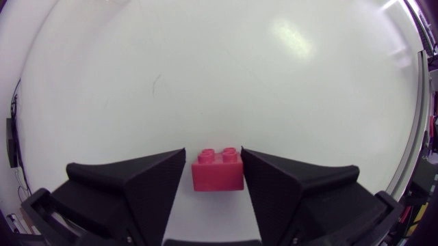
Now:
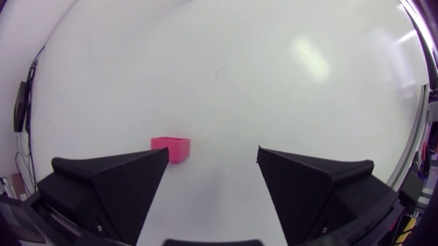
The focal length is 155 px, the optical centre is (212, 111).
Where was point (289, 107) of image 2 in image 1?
[256, 112]
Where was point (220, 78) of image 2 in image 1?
[158, 90]
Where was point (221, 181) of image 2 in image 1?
[184, 211]
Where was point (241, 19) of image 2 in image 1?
[181, 8]
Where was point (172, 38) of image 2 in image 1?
[108, 52]
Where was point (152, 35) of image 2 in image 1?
[92, 53]
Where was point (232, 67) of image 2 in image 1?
[171, 73]
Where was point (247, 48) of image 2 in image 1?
[188, 43]
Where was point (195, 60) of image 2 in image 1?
[130, 73]
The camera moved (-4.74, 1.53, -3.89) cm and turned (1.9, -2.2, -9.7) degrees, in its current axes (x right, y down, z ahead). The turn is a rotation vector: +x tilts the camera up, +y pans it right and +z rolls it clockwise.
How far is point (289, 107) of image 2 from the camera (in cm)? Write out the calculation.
In image 1: (256, 112)
Lens distortion: too large to triangulate
Depth ≈ 15.7 cm
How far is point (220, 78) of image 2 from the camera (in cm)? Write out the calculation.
In image 1: (158, 90)
Lens distortion: small
Without the rotation = (158, 90) rotated by (-1.9, 2.2, 9.7) degrees = (169, 87)
Parallax in x = 169 - 220 = -51 px
Pixels from centre = 169 - 212 = -43 px
Depth = (focal length * move right - pixels from centre * move ahead) / parallax = (155 * (-4.74) - (-43) * (-3.89)) / (-51) = (-734.7 - 167.27) / (-51) = -901.97 / (-51) = 17.7 cm
